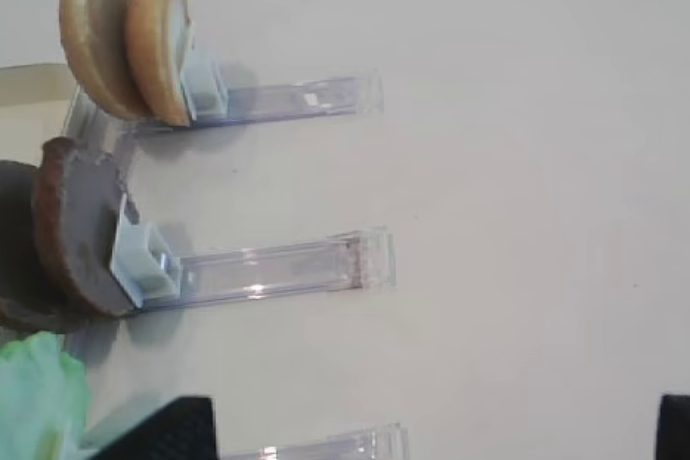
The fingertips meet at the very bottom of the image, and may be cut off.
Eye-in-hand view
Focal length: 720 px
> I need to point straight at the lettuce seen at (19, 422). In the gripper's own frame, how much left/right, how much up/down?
left: 0.156 meters, down: 0.078 meters
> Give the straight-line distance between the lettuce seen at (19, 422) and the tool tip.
~0.220 meters
